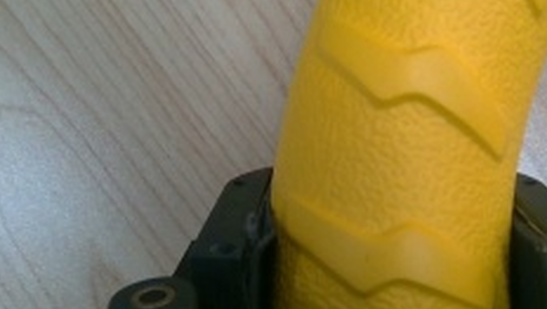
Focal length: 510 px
How far from the camera would you say the spot at pixel (208, 8) is? No need to be exact. -> The depth is 12 cm.
Which is farther away in this picture, the spot at pixel (41, 102) or the spot at pixel (409, 64)? -> I think the spot at pixel (41, 102).
What is the depth value of the spot at pixel (189, 43)? No need to be exact. -> Approximately 12 cm.
Does the gap between the lens and the spot at pixel (498, 156) exceed 2.9 cm? -> Yes
What is the depth value of the spot at pixel (324, 213)? No need to be exact. -> Roughly 7 cm.
